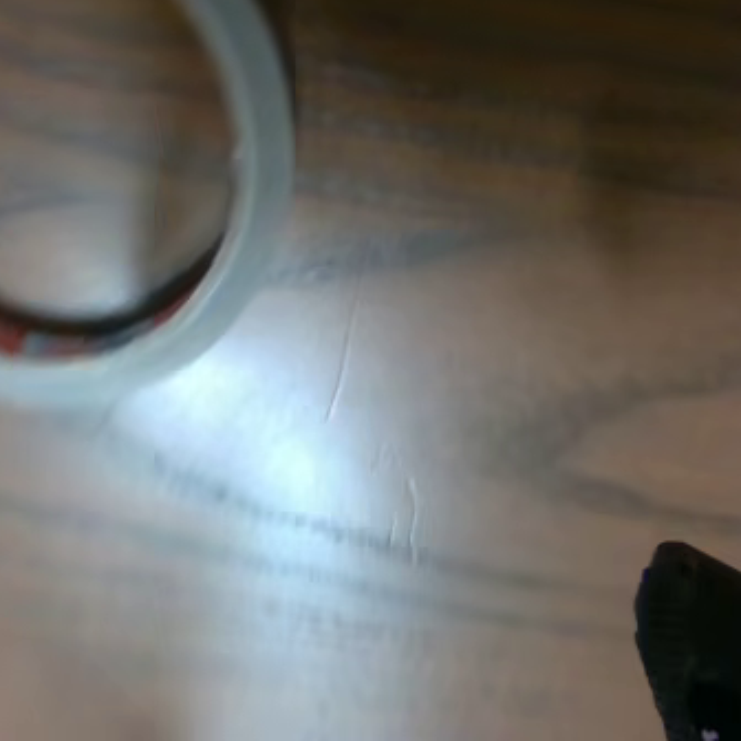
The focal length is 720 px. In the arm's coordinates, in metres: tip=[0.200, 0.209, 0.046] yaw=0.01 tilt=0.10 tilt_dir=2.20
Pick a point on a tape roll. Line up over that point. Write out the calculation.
Tape roll: pixel (18, 358)
Where the gripper would land: (306, 412)
Error right in the image ~ -0.060 m
Error up in the image ~ 0.012 m
Image right, in the arm's axes = (cos(yaw), sin(yaw)) = (cos(0.01), sin(0.01)) = (1.000, 0.010)
Image up, in the arm's axes = (-sin(yaw), cos(yaw)) = (-0.010, 1.000)
Move = error right * image right + error up * image up = -0.060 * (1.000, 0.010) + 0.012 * (-0.010, 1.000) = (-0.060, 0.011) m
Target = tip + move = (0.200, 0.209) + (-0.060, 0.011) = (0.140, 0.220) m
Distance to move = sqrt((-0.060)**2 + 0.011**2) = 0.061 m
Lined up before the move (within 0.02 m)? 0.061 >= 0.02, so no
